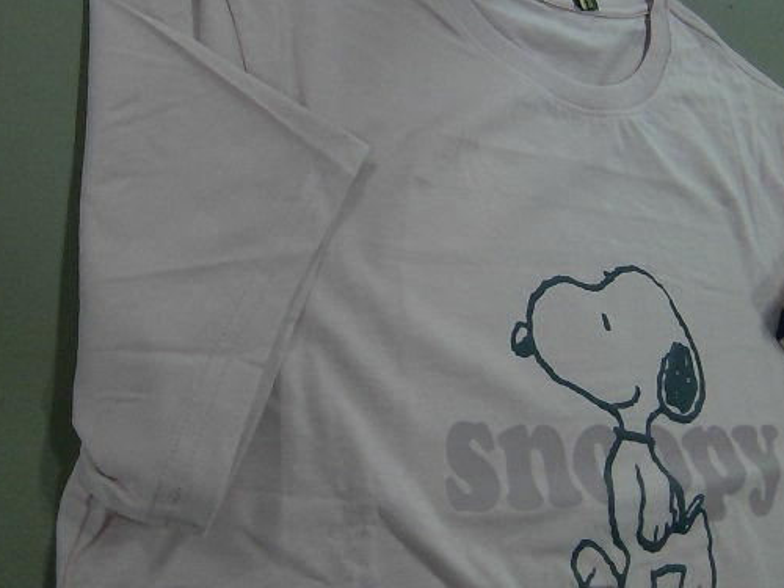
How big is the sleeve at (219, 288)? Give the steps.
True size ≈ 18.3 cm
Edge pixels: (208, 528), (230, 59)
Size in pixels = √((230 - 208)² + (528 - 59)²) = 470 px
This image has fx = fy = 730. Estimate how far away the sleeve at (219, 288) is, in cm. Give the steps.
Depth = focal length · true size / size in pixels = 730 · 18.3 / 470 = 28.4 cm
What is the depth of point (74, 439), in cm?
24.1
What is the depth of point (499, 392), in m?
0.317
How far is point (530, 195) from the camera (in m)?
0.363
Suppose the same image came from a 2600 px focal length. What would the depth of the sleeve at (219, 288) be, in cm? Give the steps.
Depth = focal length · true size / size in pixels = 2600 · 18.3 / 470 = 101.2 cm
